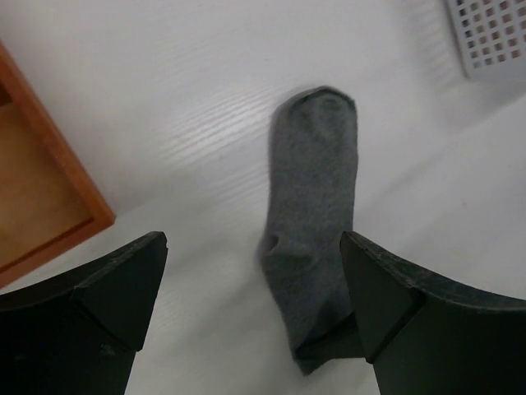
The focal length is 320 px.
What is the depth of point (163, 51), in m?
0.215
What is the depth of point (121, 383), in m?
0.103
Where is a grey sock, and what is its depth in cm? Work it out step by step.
Pixel: (315, 133)
Endpoints: (303, 343), (315, 90)
Apparent size = sqrt((315 - 303)**2 + (343 - 90)**2) = 253 px
Physical size ~ 21.3 cm
Distance from the camera = focal length * physical size / apparent size = 320 * 21.3 / 253 = 26.9 cm
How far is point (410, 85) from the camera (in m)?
0.307
